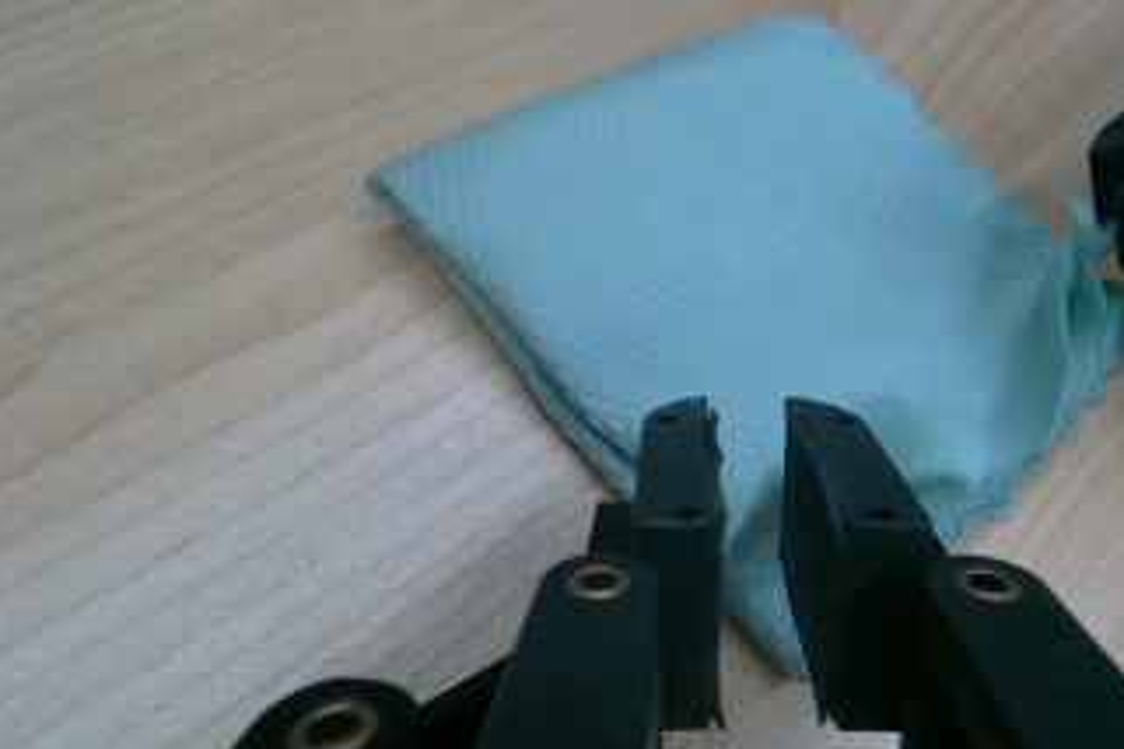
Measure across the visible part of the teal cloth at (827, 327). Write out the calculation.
Physical size ≈ 12.6 cm
Endpoints: (600, 81), (994, 508)
Apparent size = √((994 - 600)² + (508 - 81)²) = 581 px
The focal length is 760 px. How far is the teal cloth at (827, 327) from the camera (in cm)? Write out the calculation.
Depth = focal length × physical size / apparent size = 760 × 12.6 / 581 = 16.5 cm
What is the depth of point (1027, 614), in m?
0.065
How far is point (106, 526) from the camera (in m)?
0.117
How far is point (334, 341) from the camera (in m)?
0.140
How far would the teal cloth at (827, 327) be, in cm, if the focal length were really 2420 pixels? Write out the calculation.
Depth = focal length × physical size / apparent size = 2420 × 12.6 / 581 = 52.5 cm
